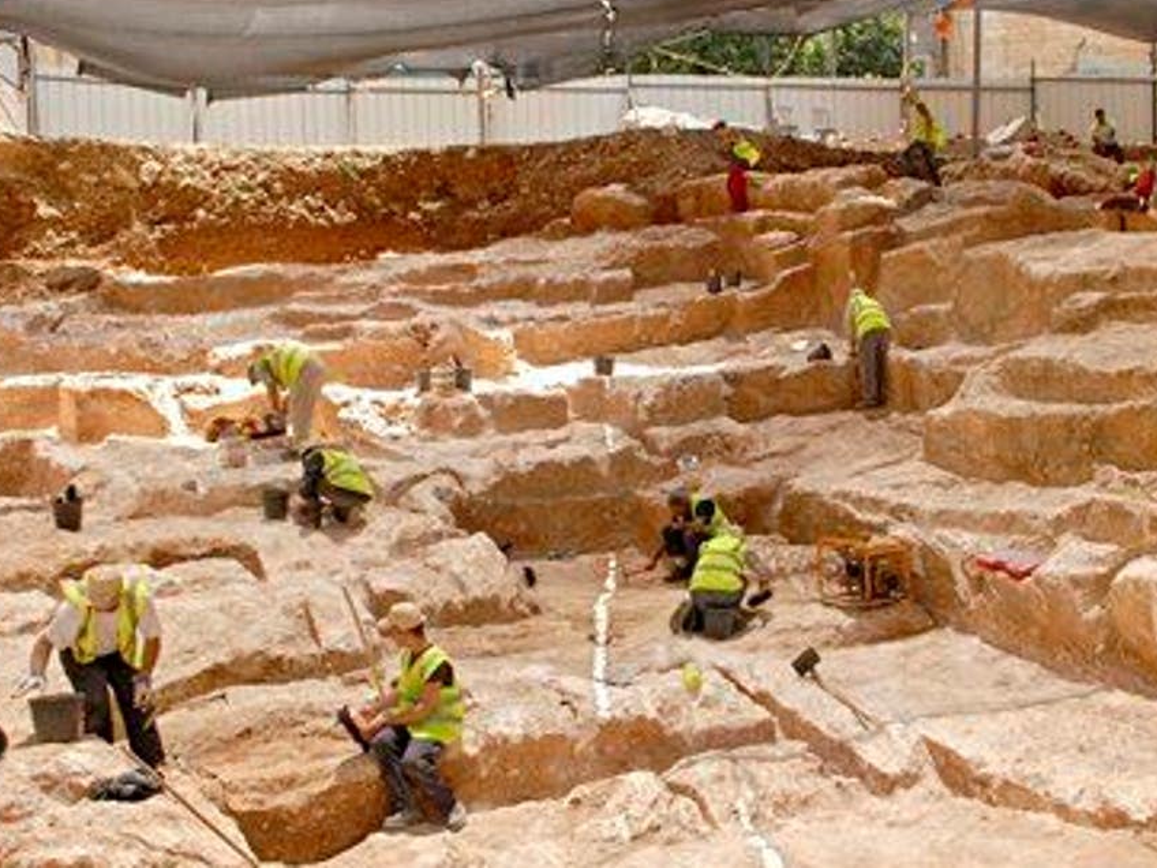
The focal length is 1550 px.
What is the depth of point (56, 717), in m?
5.98
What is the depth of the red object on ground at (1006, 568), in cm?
799.6
